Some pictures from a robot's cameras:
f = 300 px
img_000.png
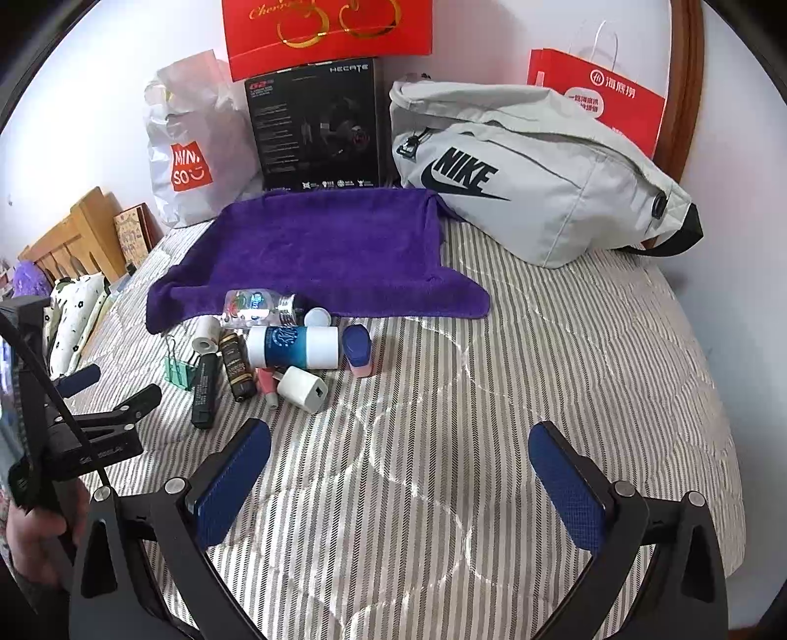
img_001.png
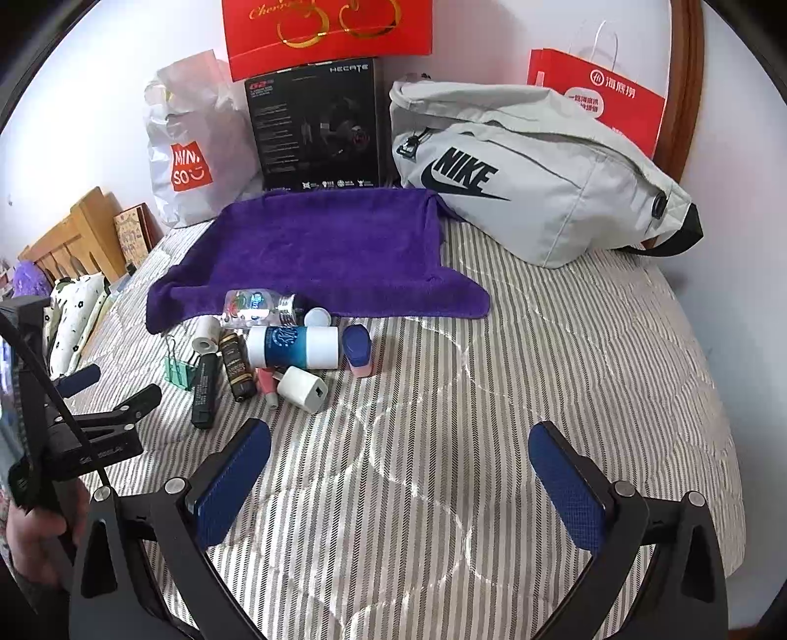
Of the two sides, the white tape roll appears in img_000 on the left.
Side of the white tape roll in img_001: left.
